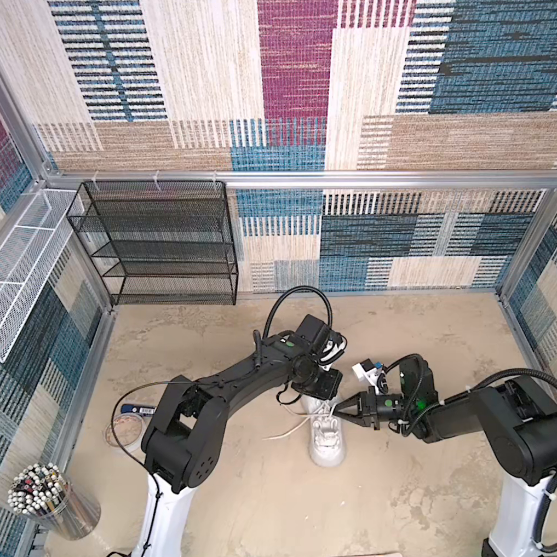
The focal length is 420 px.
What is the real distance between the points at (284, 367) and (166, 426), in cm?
21.4
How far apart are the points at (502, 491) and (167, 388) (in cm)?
50.9
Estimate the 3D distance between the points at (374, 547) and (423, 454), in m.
0.228
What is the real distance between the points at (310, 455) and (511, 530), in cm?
40.6
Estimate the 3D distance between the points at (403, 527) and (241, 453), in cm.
36.9
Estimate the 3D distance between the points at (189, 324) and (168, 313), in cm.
8.1
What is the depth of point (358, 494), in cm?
86.7
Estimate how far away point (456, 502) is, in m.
0.854
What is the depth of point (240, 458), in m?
0.924
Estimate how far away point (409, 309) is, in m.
1.185
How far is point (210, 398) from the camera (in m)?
0.563
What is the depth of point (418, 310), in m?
1.188
